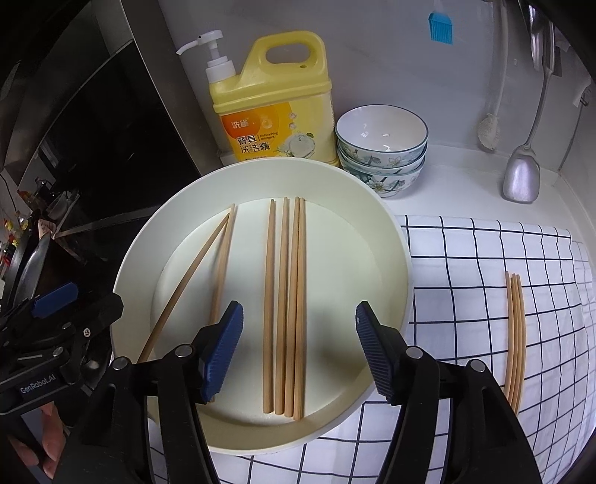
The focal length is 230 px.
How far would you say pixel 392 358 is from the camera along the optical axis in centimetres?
7.3

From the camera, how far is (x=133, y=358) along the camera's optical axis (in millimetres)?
164

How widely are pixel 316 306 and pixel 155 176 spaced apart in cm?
32.9

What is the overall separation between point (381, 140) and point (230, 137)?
19.4cm

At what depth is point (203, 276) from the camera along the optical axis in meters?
0.245

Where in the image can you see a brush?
(490, 130)

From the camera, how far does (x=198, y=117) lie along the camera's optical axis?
0.951 feet

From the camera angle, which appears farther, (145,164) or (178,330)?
(145,164)

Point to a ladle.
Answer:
(521,174)

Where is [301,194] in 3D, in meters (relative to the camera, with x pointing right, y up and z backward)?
(0.003, 0.072, -0.272)

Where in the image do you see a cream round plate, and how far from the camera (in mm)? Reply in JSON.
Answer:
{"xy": [394, 260], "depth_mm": 175}

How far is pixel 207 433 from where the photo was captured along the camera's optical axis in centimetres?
12.1

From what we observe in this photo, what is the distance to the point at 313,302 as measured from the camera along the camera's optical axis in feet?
0.681

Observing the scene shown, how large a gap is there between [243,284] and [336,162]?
19.7cm

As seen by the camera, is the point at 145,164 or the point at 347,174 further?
the point at 145,164

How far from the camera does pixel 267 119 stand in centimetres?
22.6

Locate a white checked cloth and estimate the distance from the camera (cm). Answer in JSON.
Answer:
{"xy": [484, 260], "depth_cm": 21.4}

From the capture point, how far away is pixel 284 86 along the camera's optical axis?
0.633ft

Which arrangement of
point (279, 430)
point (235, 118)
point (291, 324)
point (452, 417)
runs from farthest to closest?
point (235, 118)
point (291, 324)
point (279, 430)
point (452, 417)

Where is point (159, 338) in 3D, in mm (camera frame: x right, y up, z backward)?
(-157, -94, -210)

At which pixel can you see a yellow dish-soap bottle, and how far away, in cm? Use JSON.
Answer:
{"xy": [272, 107], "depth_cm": 21.3}

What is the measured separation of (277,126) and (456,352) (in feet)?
1.016
